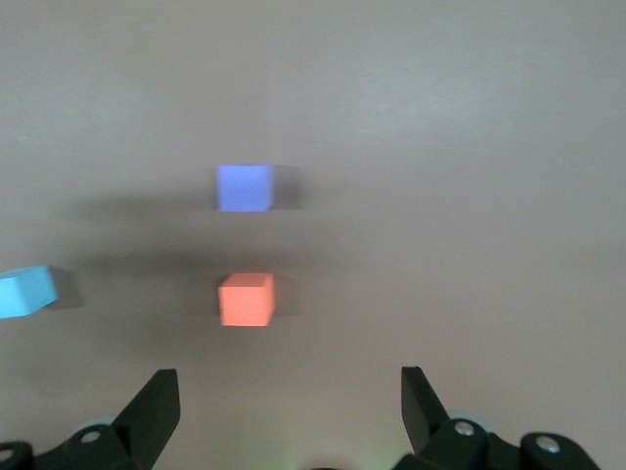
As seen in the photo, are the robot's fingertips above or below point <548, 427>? above
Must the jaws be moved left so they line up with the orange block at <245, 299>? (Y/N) Y
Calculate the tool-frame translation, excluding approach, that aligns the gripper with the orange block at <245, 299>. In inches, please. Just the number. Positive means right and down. -3, 3
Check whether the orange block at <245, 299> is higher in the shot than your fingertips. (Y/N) Y
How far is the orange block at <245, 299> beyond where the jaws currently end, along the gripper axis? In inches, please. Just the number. 14
